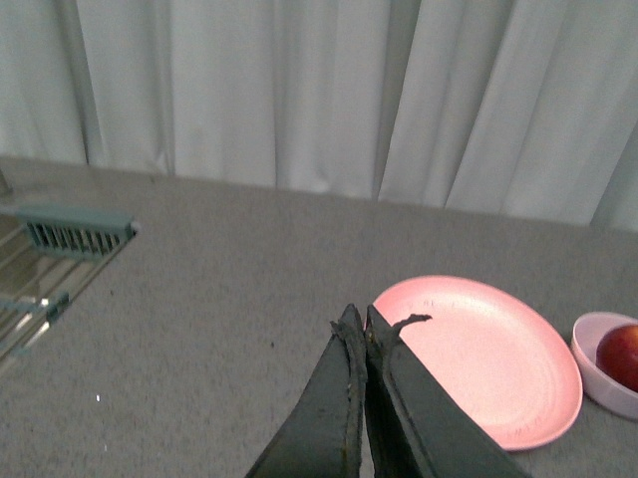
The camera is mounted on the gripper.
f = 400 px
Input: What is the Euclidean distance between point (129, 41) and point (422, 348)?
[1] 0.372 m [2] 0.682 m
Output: [2] 0.682 m
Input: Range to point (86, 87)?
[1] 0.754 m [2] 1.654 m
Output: [1] 0.754 m
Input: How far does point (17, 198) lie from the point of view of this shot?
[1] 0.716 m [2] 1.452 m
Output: [1] 0.716 m
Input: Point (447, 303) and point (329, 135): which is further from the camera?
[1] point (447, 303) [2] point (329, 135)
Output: [2] point (329, 135)
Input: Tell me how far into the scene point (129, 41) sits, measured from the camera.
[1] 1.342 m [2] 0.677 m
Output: [2] 0.677 m
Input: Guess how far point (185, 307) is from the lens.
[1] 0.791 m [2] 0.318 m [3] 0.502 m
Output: [3] 0.502 m
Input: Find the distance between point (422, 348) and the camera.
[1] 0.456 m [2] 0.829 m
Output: [1] 0.456 m
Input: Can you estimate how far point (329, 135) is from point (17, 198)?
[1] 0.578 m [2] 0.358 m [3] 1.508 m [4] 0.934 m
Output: [1] 0.578 m
